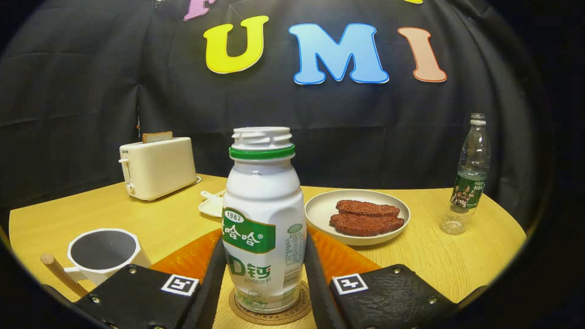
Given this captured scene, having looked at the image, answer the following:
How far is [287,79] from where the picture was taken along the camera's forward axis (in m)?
0.636

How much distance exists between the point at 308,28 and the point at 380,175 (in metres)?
0.668

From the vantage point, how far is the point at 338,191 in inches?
15.73

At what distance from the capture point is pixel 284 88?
647 mm

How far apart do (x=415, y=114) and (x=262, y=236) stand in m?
0.685

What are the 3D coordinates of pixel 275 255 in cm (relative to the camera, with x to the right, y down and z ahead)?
(-0.8, 5.9, 10.1)

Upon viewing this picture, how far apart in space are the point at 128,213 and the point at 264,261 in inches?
17.17

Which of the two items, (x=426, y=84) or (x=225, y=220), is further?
(x=426, y=84)

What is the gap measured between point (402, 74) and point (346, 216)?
0.585 meters

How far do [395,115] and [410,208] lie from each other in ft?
1.216

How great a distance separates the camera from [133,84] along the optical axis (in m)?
0.842

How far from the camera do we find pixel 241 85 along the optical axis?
0.684 meters

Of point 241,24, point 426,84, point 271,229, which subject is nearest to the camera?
point 271,229

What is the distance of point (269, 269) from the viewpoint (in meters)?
0.102

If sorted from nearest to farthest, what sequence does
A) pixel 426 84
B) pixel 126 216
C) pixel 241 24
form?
pixel 126 216 → pixel 426 84 → pixel 241 24

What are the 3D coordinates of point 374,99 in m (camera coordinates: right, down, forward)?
(0.279, -0.241, 0.588)

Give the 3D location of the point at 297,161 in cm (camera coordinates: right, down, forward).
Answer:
(1.9, -1.2, 69.9)

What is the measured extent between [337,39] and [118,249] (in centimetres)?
82.3

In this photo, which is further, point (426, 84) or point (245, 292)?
point (426, 84)

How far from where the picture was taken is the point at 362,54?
1.813ft

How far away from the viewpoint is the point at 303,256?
119mm

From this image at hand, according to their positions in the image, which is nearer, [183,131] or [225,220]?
[225,220]

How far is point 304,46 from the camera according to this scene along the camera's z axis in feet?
1.939
